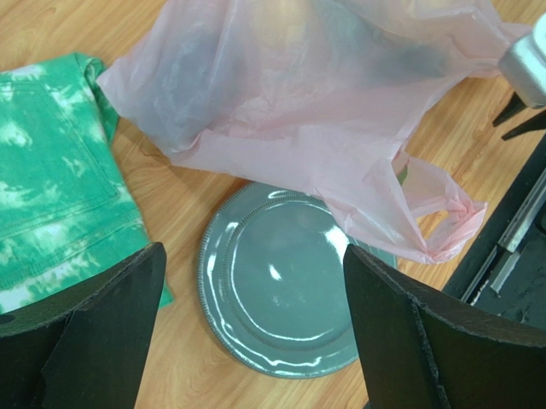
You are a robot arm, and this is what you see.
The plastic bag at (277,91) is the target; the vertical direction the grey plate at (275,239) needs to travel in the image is up.
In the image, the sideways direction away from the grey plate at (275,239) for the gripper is left.
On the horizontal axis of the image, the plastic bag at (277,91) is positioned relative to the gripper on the right.
